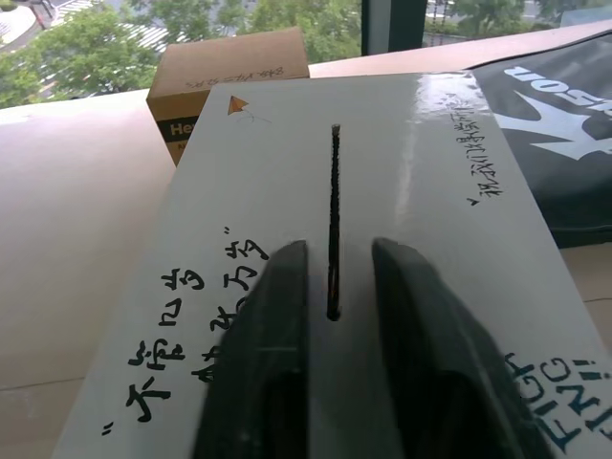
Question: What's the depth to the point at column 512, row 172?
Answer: Approximately 0.129 metres

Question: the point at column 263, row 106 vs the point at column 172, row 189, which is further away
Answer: The point at column 263, row 106

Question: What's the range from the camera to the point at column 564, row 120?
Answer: Approximately 0.278 metres

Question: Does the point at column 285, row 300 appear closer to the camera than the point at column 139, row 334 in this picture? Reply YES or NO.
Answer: YES

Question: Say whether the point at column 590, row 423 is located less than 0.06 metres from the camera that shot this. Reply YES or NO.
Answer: NO

